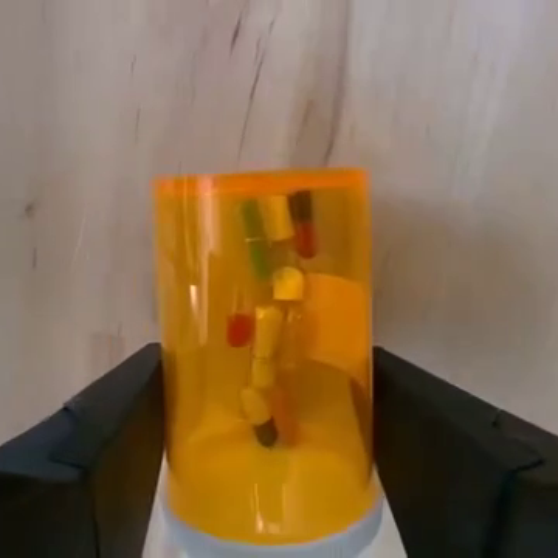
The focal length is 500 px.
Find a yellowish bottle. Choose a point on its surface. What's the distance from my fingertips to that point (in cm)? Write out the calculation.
Where the fingertips would meet: at (272, 370), depth ~ 11.0 cm
Yellowish bottle: at (262, 239), depth ~ 8.3 cm
Ahead = object depth - fingertip depth = 8.3 - 11.0 = -2.7 cm
Right of the fingertips ~ -0.4 cm
Down from the fingertips ~ -2.6 cm
Total distance = sqrt(ahead**2 + right**2 + down**2) = sqrt((-2.7)**2 + (-0.4)**2 + (-2.6)**2) = 3.8 cm
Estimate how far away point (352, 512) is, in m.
0.09
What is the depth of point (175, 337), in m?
0.09
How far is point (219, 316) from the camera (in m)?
0.09
